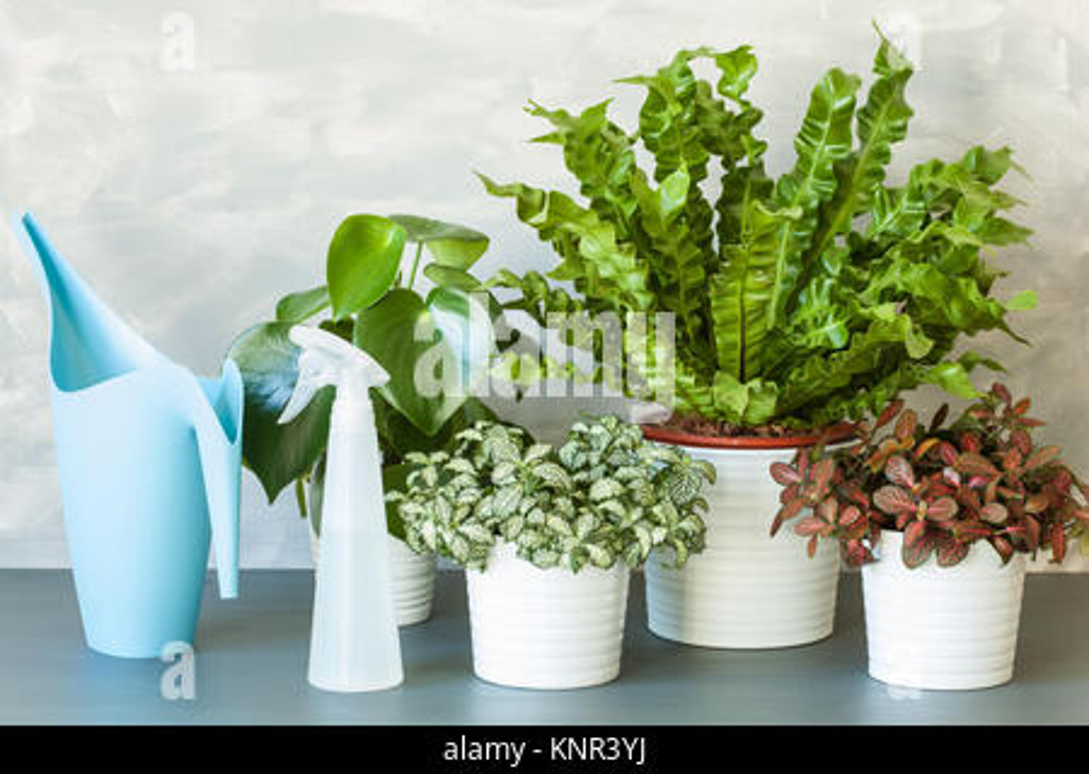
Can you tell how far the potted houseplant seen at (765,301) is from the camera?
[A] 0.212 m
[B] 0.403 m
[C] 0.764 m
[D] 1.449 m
[D] 1.449 m
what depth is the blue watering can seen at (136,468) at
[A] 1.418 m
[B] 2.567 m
[A] 1.418 m
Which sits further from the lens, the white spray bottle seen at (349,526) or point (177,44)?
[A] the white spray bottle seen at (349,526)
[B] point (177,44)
[B] point (177,44)
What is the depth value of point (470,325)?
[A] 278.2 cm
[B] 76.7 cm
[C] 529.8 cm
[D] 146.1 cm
[D] 146.1 cm
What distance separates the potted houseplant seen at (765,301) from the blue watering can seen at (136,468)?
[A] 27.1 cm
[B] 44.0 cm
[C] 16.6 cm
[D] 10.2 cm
[B] 44.0 cm
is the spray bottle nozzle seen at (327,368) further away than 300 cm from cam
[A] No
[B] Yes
[A] No
